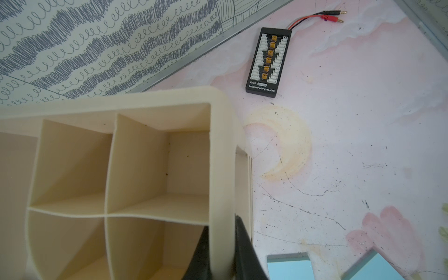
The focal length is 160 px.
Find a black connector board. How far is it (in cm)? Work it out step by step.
Location: (263, 80)
Edge pixels: (259, 94), (276, 28)
Size in the image = sqrt((276 - 259)**2 + (94 - 28)**2) = 68 px
Physical size ~ 14.6 cm
Distance = focal length * physical size / size in the image = 160 * 14.6 / 68 = 34.4 cm
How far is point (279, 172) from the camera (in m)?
0.324
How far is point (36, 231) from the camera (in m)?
0.108
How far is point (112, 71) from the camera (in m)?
0.377
